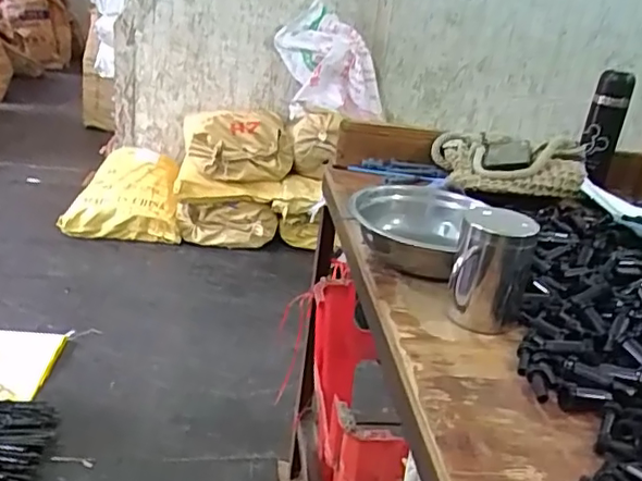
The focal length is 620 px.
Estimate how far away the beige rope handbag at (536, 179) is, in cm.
109.1
